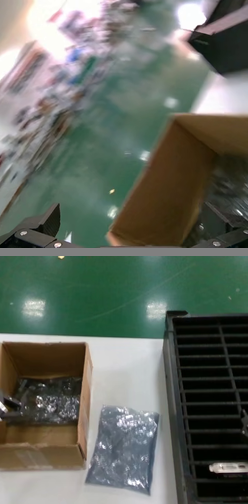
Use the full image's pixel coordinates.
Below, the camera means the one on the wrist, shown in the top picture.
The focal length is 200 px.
Question: What depth does the camera see pixel [212, 202] at, in inches? Answer in a sentence.
Answer: By my estimate, pixel [212, 202] is 15.0 inches from the camera.

Question: What depth does the camera see pixel [217, 116] at, in inches? Answer in a sentence.
Answer: By my estimate, pixel [217, 116] is 11.1 inches from the camera.

Question: What depth does the camera see pixel [160, 206] at, in inches? Answer in a sentence.
Answer: By my estimate, pixel [160, 206] is 14.9 inches from the camera.

Question: What depth does the camera see pixel [233, 119] at, in inches? Answer in a sentence.
Answer: By my estimate, pixel [233, 119] is 10.4 inches from the camera.

Question: What depth does the camera see pixel [209, 169] at, in inches? Answer in a sentence.
Answer: By my estimate, pixel [209, 169] is 16.7 inches from the camera.

Question: What depth does the camera see pixel [181, 124] at, in inches? Answer in a sentence.
Answer: By my estimate, pixel [181, 124] is 15.0 inches from the camera.

Question: Estimate depth: pixel [196, 176]. (in inches) Answer in a sentence.
Answer: The distance from the camera to pixel [196, 176] is 16.2 inches.

